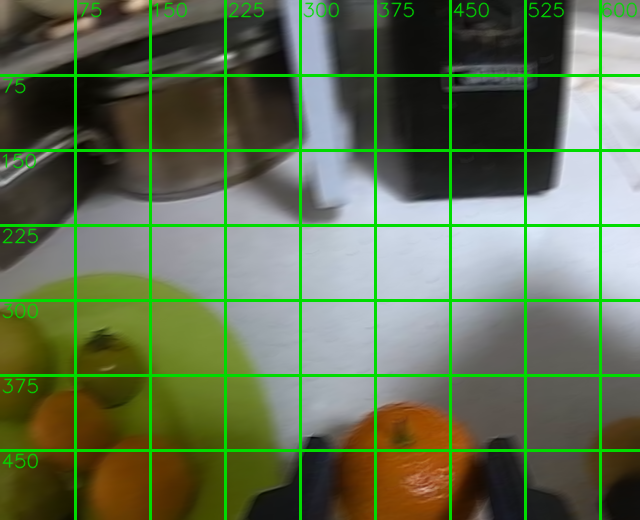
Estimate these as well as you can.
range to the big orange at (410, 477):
104 mm
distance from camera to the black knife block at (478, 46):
205 mm
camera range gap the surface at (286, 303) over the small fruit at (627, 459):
112 mm
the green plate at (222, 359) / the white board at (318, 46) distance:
125 mm
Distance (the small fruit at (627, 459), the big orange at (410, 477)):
65 mm
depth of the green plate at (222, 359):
181 mm
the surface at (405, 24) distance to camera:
205 mm
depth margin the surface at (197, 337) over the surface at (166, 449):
45 mm
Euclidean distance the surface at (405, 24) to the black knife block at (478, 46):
35 mm
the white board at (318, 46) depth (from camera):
183 mm
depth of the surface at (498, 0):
186 mm
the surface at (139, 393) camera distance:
190 mm
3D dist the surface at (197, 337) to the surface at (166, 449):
54 mm
